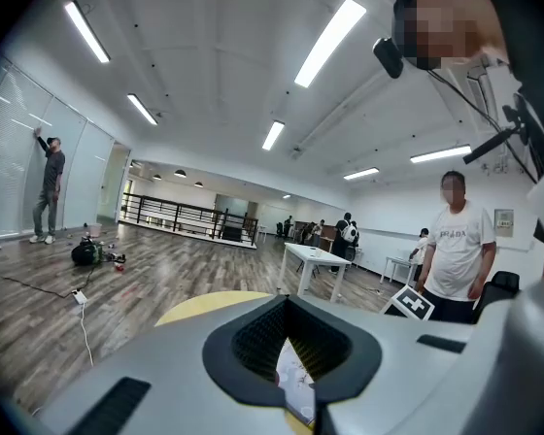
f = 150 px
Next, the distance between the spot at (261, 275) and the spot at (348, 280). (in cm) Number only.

211.2

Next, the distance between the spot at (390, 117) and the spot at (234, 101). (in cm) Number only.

338.7

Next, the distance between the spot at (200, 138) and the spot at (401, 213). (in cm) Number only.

661.3

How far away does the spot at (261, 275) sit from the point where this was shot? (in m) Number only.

2.618

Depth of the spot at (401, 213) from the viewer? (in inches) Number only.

134.7

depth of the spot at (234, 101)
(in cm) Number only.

297.0

